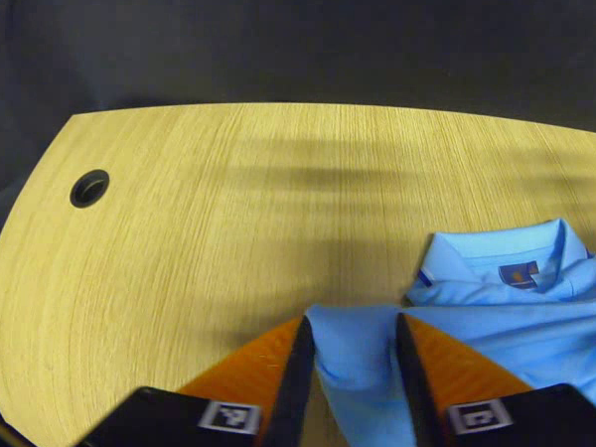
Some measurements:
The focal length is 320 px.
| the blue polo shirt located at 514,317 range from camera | 0.178 m |
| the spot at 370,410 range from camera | 0.147 m |
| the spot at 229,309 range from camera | 0.227 m |
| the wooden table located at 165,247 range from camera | 0.260 m |
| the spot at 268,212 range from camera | 0.270 m |
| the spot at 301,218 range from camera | 0.265 m |
